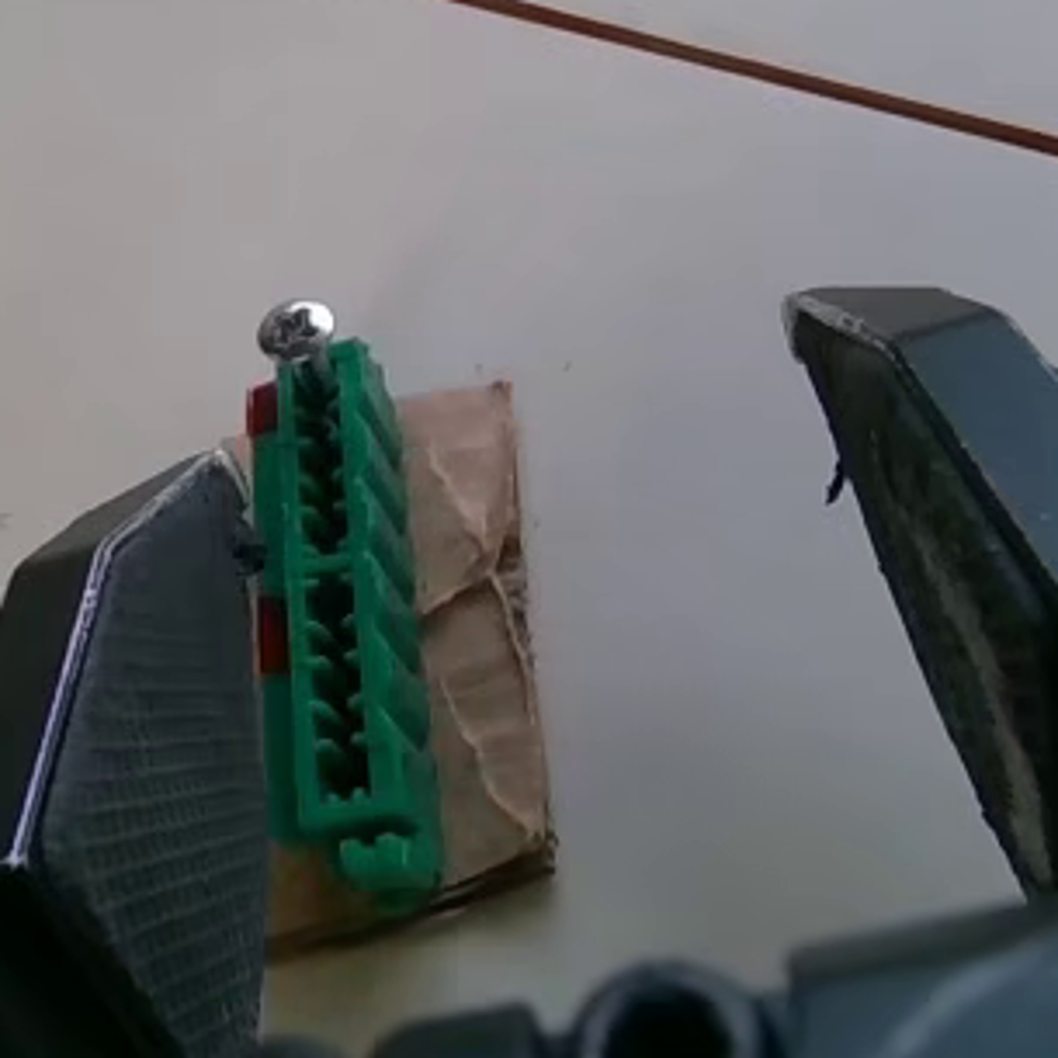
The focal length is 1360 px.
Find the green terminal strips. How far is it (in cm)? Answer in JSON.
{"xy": [345, 619], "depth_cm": 12.2}
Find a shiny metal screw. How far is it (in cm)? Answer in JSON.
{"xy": [293, 327], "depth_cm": 13.7}
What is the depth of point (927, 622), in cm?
8.1
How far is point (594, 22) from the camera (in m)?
0.172
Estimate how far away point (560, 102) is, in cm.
16.7
